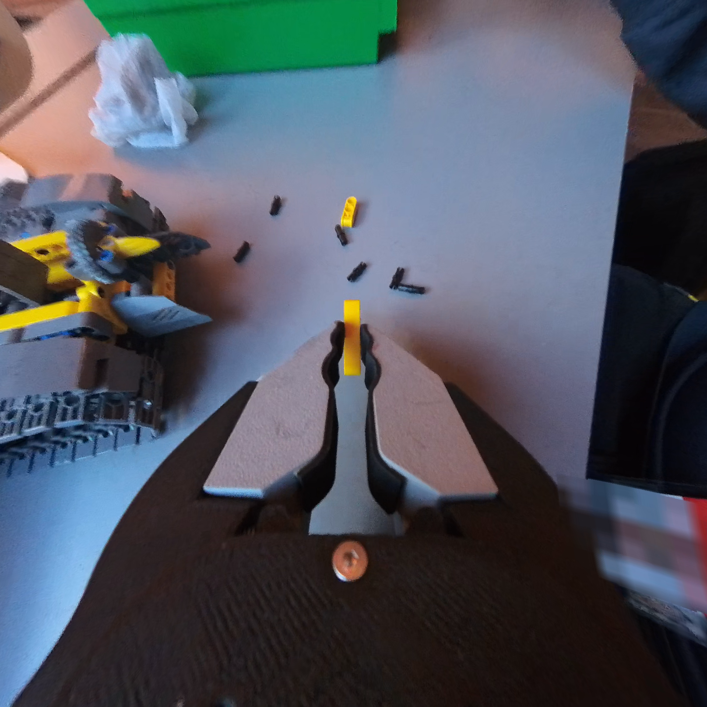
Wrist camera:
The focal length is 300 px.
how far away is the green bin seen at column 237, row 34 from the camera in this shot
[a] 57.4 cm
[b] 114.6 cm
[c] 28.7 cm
[c] 28.7 cm
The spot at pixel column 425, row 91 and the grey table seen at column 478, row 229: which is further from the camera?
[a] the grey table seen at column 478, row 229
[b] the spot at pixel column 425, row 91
[b] the spot at pixel column 425, row 91
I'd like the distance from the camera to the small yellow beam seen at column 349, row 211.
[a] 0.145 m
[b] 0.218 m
[b] 0.218 m
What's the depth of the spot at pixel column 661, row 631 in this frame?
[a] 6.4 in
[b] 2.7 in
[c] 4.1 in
[a] 6.4 in
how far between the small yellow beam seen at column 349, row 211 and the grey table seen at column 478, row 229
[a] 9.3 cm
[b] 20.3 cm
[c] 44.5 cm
[a] 9.3 cm
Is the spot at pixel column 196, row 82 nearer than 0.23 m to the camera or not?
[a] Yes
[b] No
[b] No
